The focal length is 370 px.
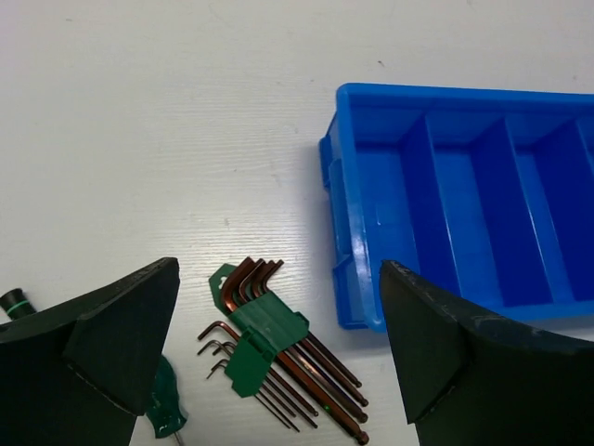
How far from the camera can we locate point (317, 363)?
0.312 meters

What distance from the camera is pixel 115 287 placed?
110 mm

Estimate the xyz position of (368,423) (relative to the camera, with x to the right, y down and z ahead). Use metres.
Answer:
(0.067, 0.166, 0.306)

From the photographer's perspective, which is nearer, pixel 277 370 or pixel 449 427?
pixel 449 427

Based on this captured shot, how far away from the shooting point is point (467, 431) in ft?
0.252

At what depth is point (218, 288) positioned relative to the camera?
316 mm

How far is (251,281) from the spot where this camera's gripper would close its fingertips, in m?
0.173

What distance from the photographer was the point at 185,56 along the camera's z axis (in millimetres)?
378

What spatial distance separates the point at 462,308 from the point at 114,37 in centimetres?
41.9

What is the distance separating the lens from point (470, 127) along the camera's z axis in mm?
361

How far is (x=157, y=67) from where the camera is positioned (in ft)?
1.214

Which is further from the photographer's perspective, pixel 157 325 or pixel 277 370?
pixel 277 370

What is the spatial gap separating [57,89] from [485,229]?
44.4cm

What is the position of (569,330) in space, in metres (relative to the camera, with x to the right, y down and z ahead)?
(0.279, 0.103, 0.359)

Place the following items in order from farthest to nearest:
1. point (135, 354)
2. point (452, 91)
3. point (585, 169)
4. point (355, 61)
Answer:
point (355, 61)
point (585, 169)
point (452, 91)
point (135, 354)

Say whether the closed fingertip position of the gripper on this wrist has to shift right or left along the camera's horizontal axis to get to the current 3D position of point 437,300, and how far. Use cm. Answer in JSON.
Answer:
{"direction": "right", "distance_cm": 4.5}

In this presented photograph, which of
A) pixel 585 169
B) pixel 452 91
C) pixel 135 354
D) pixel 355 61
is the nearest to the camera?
pixel 135 354

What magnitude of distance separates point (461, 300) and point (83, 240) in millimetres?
310

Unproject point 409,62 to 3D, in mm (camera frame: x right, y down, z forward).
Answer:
(140, -191, 423)

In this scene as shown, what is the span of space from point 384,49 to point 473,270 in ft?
0.878

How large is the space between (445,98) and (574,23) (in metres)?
0.343

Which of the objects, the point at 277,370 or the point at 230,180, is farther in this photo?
the point at 230,180

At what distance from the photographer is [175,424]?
26.6cm

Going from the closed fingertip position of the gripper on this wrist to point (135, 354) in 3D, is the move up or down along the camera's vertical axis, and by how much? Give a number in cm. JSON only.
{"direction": "down", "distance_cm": 2.2}

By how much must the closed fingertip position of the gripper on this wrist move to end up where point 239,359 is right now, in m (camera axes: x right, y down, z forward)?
(-0.035, 0.089, 0.142)

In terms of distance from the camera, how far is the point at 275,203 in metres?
0.348
